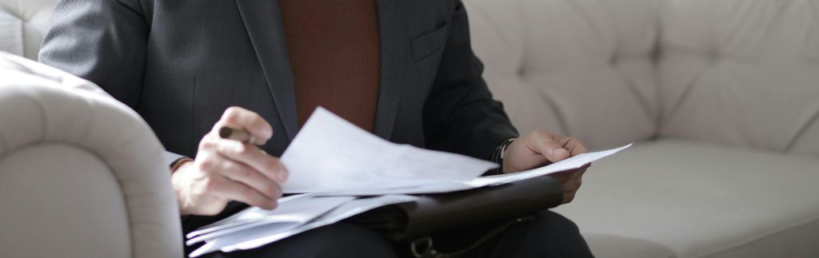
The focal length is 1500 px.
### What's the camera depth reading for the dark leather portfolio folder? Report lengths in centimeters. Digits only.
176

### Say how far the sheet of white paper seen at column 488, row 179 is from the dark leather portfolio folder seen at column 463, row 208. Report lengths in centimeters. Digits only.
8

